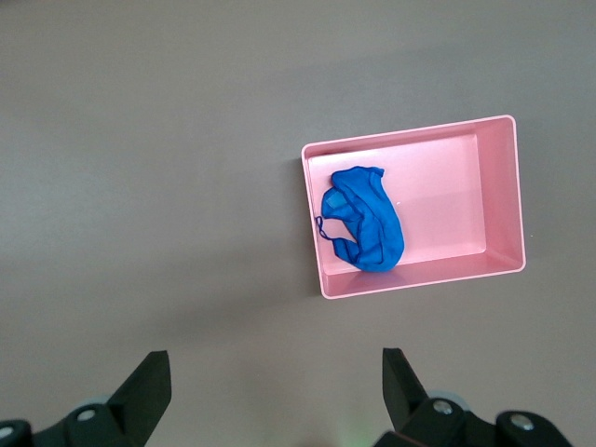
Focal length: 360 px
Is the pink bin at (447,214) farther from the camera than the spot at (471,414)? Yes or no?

yes

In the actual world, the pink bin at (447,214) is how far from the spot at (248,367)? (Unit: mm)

~466mm

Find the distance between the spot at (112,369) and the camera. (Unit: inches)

~27.1in

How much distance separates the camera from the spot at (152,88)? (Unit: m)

~0.621m

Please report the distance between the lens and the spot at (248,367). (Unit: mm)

~685mm

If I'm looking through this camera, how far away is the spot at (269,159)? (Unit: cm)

~63.5cm

